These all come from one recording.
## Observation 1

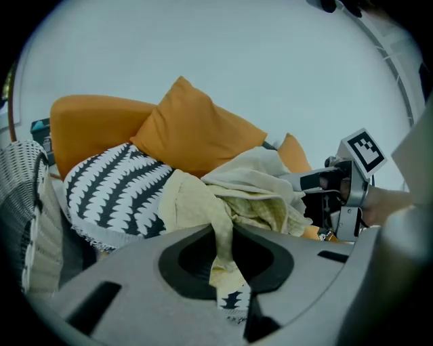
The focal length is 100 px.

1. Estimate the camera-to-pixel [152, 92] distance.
roughly 21.2 inches
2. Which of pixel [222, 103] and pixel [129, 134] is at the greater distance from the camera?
pixel [222, 103]
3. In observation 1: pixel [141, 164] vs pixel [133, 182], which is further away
pixel [141, 164]
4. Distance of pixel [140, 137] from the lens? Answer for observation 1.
roughly 12.1 inches
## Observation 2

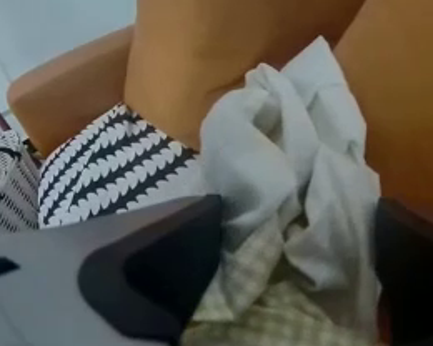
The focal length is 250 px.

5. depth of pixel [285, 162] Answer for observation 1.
roughly 14.4 inches
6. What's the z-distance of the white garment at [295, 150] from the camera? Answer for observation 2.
roughly 3.8 inches
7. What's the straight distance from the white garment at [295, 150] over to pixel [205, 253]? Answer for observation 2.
roughly 2.0 inches
